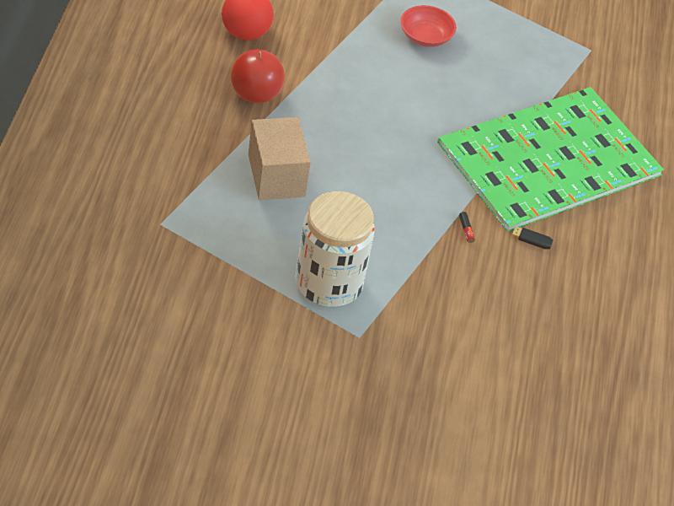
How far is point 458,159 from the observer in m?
2.023

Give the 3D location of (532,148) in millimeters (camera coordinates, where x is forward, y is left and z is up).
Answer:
(2052, -257, 137)

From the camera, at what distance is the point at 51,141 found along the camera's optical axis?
197.5 centimetres

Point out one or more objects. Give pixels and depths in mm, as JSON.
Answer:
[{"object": "plug", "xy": [532, 238], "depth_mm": 1951}, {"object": "bowl", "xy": [428, 25], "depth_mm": 2198}]

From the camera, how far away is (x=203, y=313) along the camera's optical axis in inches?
71.88

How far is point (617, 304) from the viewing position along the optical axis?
1910mm

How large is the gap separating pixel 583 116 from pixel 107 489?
2.787 feet

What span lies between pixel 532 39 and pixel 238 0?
426 millimetres

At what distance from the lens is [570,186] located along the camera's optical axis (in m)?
2.016

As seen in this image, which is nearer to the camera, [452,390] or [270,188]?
[452,390]

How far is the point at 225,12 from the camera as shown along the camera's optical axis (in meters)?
2.106

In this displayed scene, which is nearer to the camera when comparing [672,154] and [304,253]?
[304,253]

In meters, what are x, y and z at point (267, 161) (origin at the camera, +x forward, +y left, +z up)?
(1.907, 0.085, 0.112)

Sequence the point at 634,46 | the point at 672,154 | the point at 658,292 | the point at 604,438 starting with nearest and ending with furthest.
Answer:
the point at 604,438 < the point at 658,292 < the point at 672,154 < the point at 634,46

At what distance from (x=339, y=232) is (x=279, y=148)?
20.4 centimetres

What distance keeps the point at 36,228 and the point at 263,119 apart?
0.312 meters

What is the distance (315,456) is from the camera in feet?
5.628

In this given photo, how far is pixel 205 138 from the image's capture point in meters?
2.009
